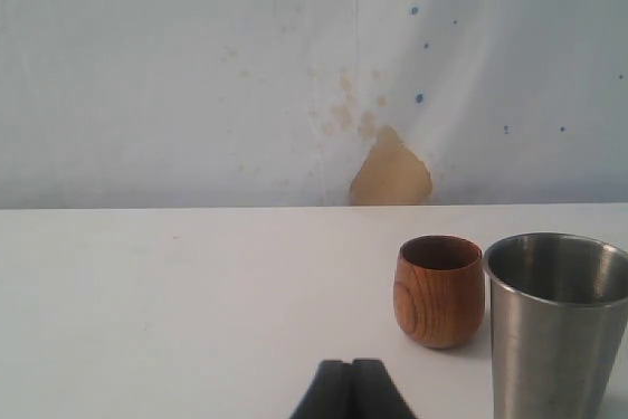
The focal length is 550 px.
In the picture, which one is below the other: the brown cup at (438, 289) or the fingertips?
The fingertips appear below the brown cup at (438, 289) in the picture.
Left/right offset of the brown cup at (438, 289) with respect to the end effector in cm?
About 7.0 cm right, I think.
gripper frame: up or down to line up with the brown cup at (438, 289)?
Shift down.
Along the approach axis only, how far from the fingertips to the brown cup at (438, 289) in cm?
26.7 cm along the approach axis.
